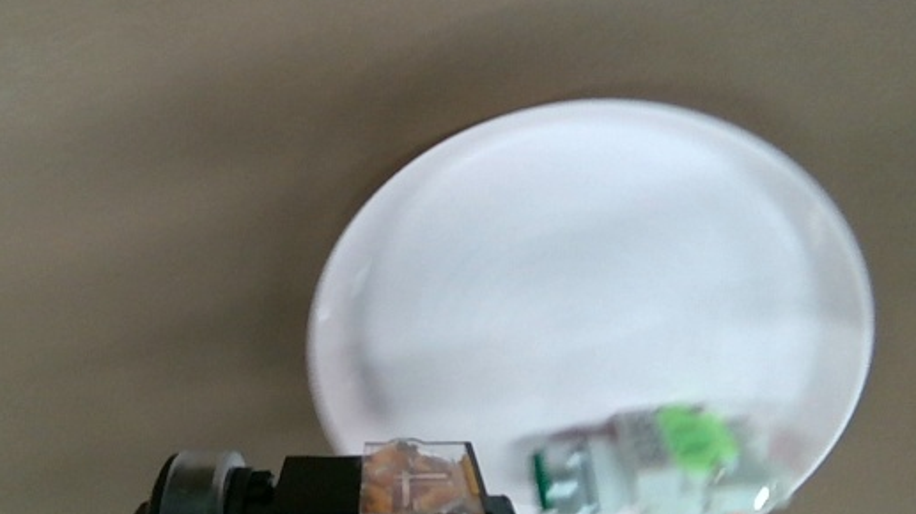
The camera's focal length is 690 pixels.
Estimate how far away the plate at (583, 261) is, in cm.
23.8
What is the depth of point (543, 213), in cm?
22.9
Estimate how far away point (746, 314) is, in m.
0.23
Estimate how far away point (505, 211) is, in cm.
23.0
